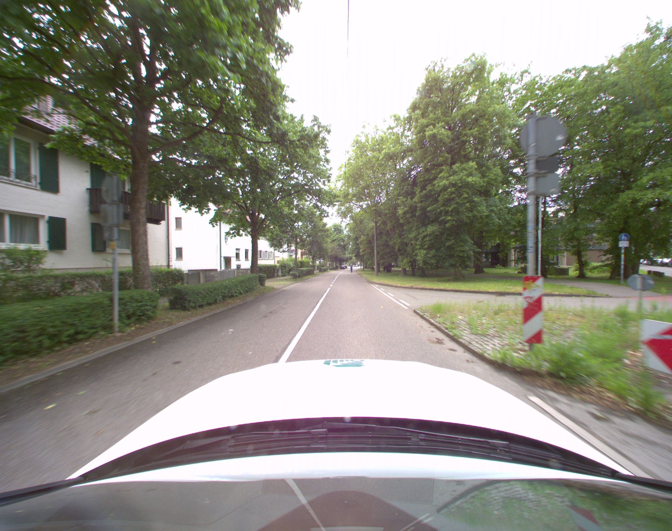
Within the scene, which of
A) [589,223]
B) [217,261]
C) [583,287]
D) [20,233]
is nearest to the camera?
[20,233]

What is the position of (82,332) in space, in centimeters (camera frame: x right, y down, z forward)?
(-495, 130, 481)

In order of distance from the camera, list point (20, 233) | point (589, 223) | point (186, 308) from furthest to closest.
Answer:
point (589, 223), point (20, 233), point (186, 308)

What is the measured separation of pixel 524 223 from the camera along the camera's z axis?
23.3 meters

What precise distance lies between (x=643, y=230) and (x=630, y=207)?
7.70 ft

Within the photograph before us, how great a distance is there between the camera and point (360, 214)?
47.6m

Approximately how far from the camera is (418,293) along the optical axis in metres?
13.2

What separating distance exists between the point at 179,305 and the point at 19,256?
5.80m

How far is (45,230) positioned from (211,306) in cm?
794

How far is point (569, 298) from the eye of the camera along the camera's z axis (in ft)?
34.8

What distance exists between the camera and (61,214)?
1072 centimetres

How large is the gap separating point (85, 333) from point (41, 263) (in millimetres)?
7006

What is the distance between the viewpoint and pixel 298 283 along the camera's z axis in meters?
23.2

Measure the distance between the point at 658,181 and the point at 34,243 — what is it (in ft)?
91.9

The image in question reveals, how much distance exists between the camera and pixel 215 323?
6.82 meters

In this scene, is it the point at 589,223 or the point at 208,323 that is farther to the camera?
the point at 589,223

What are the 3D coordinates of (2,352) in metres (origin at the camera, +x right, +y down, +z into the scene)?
(-4.80, 1.23, 3.57)

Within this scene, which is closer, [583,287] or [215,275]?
[583,287]

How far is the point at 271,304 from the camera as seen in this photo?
10.3 meters

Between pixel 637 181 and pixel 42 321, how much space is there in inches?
899

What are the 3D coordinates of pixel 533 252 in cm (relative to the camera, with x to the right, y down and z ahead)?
(1599, -97, 2082)

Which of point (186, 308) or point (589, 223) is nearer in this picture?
point (186, 308)

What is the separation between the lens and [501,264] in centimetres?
4007
